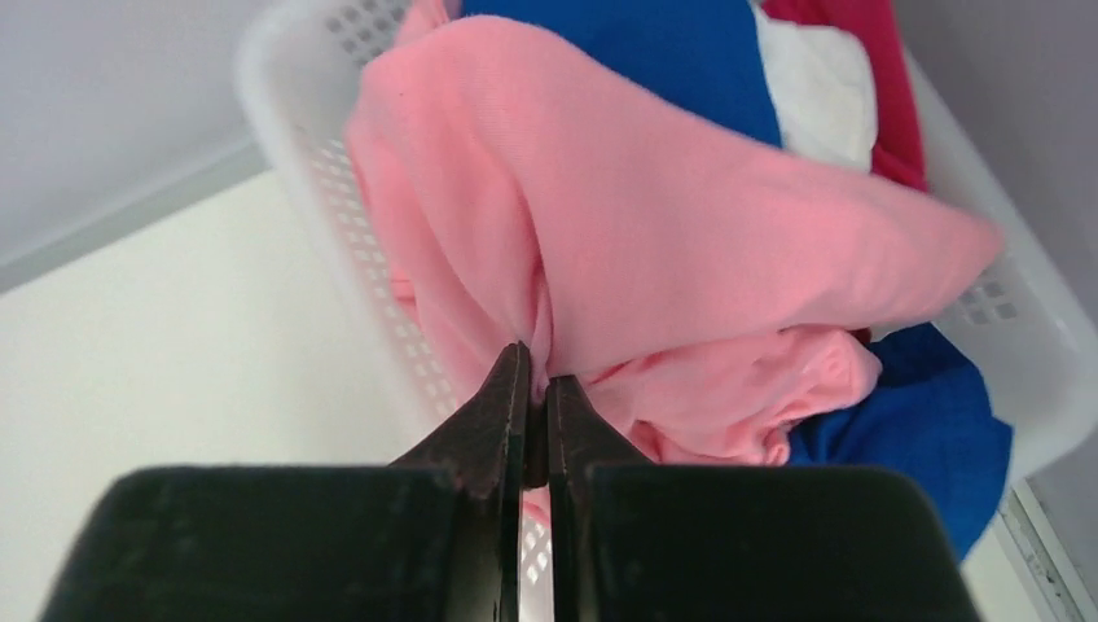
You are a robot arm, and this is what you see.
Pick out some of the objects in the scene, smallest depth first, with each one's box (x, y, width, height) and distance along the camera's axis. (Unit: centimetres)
blue cloth: [462, 0, 319, 146]; 20.3 cm
white cloth: [752, 3, 126, 168]; 21.6 cm
blue cloth: [789, 324, 224, 235]; 22.9 cm
red cloth: [763, 0, 164, 192]; 23.2 cm
white plastic basket: [237, 0, 861, 619]; 23.3 cm

